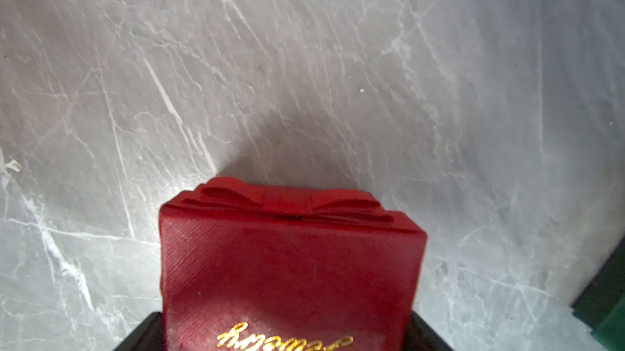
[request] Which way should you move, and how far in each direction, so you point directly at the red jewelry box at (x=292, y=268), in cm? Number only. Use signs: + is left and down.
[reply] [-0.2, -2.6]
